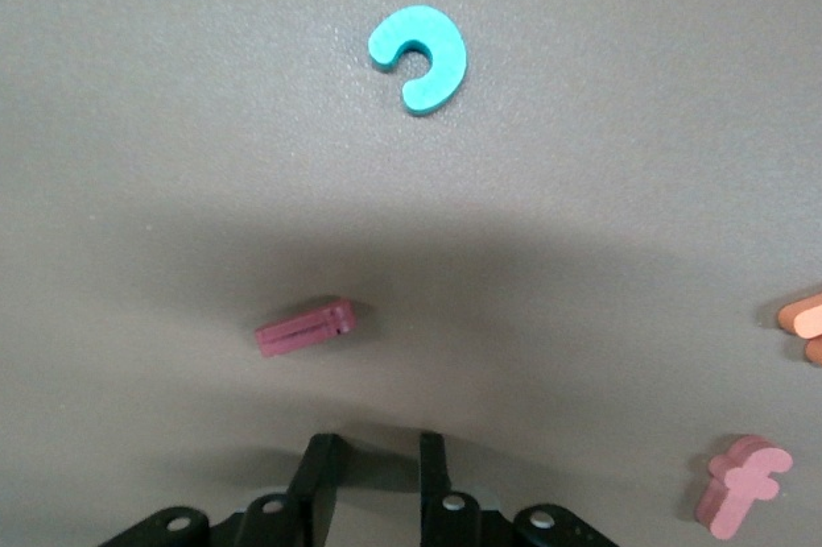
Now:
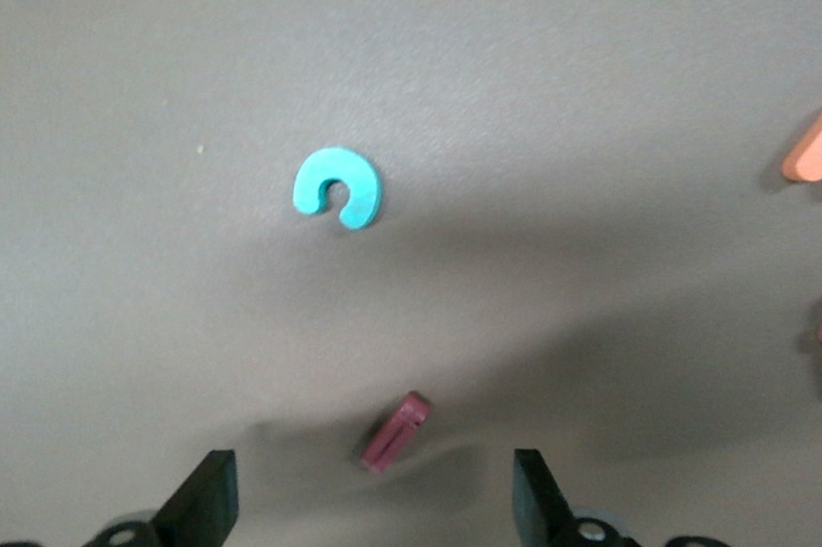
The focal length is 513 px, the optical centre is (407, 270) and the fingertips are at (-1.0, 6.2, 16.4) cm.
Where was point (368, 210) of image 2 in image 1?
[434, 100]
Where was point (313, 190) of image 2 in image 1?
[396, 42]
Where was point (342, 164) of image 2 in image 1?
[441, 36]
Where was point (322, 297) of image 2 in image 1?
[321, 154]
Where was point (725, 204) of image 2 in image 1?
[718, 309]
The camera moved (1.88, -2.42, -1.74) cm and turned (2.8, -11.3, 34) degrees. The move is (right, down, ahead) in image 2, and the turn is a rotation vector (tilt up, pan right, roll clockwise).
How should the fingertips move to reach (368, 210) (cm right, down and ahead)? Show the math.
In image 1: (434, 100)
Lens distortion: small
Corrected for the turn = (434, 100) rotated by (-2.8, 11.3, -34) degrees = (437, 109)
Disparity in y = 109 - 210 = -101 px
Pixels from centre = 109 - 270 = -161 px
Depth = (focal length * move down - pixels from centre * move ahead) / disparity = (513 * (-2.42) - (-161) * (-1.74)) / (-101) = (-1241.46 - 280.14) / (-101) = -1521.6 / (-101) = 15.1 cm
Right of the camera = (x - centre x) * depth / focal length = (368 - 407) * 15.1 / 513 = -1.1 cm
Down from the camera = (y - centre y) * depth / focal length = (210 - 270) * 15.1 / 513 = -1.8 cm
From the fingertips = (right, down, depth) - fingertips = (-1.1, -1.8, 15.1) - (-1.0, 6.2, 16.4) = (-0.1, -8.0, -1.3) cm
Between the fingers? no
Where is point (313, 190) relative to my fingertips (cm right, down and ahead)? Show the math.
In image 1: (396, 42)
Lens distortion: small
Corrected for the turn = (396, 42) rotated by (-2.8, 11.3, -34) degrees = (375, 87)
Disparity in y = 87 - 190 = -103 px
Pixels from centre = 87 - 270 = -183 px
Depth = (focal length * move down - pixels from centre * move ahead) / disparity = (513 * (-2.42) - (-183) * (-1.74)) / (-103) = (-1241.46 - 318.42) / (-103) = -1559.88 / (-103) = 15.1 cm
Right of the camera = (x - centre x) * depth / focal length = (313 - 407) * 15.1 / 513 = -2.8 cm
Down from the camera = (y - centre y) * depth / focal length = (190 - 270) * 15.1 / 513 = -2.4 cm
From the fingertips = (right, down, depth) - fingertips = (-2.8, -2.4, 15.1) - (-1.0, 6.2, 16.4) = (-1.8, -8.6, -1.3) cm
Between the fingers? no
